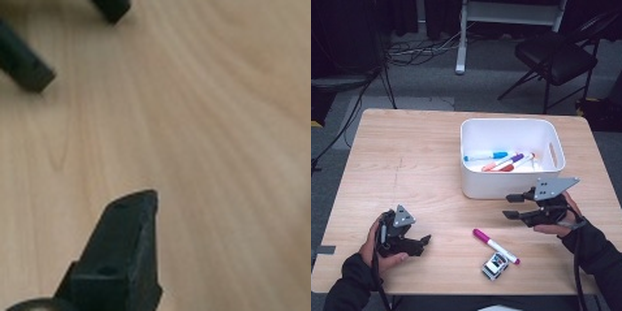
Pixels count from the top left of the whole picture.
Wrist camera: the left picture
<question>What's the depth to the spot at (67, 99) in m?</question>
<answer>Its depth is about 0.284 m.</answer>
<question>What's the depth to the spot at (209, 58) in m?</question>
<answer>Its depth is about 0.308 m.</answer>
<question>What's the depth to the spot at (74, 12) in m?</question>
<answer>Its depth is about 0.346 m.</answer>
